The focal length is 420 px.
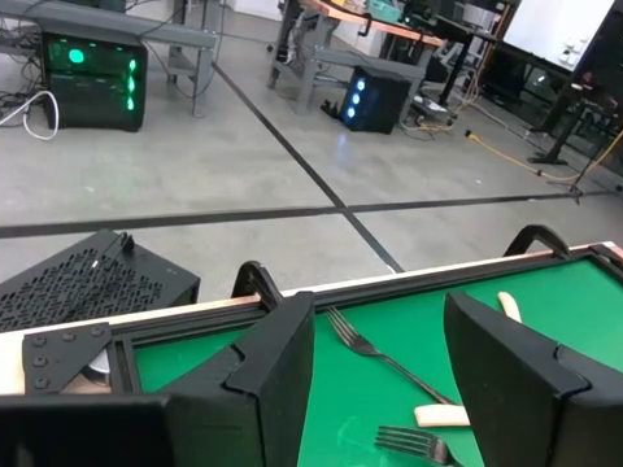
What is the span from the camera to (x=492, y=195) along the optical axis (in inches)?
118.46

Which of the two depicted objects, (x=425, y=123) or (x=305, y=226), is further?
(x=425, y=123)

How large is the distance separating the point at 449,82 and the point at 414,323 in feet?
12.54

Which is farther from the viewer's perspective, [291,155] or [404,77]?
[404,77]

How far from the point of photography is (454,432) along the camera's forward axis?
39.8 cm

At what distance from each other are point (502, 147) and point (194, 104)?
9.728ft

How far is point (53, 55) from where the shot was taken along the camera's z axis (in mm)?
2071

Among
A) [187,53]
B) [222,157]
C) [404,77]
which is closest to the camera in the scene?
[222,157]

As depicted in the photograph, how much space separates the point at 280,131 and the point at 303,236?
1.18 m

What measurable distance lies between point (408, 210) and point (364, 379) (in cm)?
211.4

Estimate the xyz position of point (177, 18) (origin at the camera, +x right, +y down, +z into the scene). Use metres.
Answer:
(-0.788, -1.267, 2.539)

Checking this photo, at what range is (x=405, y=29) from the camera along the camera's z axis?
3.04 metres

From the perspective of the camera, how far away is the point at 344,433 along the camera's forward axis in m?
0.37

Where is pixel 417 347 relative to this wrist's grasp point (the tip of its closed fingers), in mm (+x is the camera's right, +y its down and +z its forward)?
(106, 112, 374)

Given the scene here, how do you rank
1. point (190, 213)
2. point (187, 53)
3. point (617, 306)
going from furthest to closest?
point (187, 53) > point (190, 213) > point (617, 306)

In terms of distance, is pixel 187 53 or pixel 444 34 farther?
pixel 444 34

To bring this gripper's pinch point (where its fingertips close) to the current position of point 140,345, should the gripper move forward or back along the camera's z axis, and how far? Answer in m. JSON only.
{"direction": "forward", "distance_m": 0.277}

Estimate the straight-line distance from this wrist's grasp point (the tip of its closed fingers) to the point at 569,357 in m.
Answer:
0.05

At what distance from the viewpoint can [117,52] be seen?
7.038ft

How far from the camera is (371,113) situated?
323.2 cm

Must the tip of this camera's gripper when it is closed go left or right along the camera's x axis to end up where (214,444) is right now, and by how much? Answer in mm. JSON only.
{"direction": "left", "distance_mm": 29}

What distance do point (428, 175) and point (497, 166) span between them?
0.97 metres

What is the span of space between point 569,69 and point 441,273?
465.2 centimetres

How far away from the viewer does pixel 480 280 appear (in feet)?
2.08

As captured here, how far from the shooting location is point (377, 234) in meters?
2.17

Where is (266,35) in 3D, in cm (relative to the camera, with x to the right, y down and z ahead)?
(-49.6, -222.4, 477.7)

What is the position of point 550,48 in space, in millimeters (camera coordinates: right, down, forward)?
(2543, -1967, 4277)
